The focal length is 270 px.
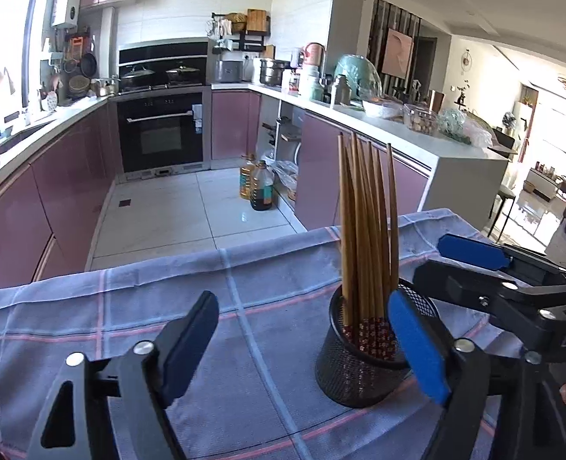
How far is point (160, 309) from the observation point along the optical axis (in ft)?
0.888

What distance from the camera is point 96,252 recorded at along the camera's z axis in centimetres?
134.9

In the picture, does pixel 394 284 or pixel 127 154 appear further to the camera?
pixel 127 154

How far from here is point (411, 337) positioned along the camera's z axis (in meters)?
0.088

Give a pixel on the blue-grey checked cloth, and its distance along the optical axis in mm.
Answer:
(129,311), 262 mm

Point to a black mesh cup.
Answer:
(361, 365)

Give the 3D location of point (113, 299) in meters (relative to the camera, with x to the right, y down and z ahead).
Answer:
(-0.208, 0.085, 0.268)

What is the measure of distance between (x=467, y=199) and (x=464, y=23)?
13.346 feet

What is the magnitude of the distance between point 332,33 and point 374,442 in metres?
1.957

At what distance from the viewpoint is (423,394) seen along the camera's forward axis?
201mm

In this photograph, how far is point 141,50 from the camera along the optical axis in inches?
70.87

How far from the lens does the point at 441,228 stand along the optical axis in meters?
0.454

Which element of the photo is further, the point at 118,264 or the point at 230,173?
the point at 230,173

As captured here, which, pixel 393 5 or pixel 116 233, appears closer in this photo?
pixel 116 233

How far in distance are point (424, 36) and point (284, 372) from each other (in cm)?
459.9

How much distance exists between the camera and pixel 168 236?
1.559 m

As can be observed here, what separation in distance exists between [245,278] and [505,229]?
10.685ft

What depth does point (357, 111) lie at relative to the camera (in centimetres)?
107.6

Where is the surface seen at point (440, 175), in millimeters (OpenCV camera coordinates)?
(444, -156, 649)
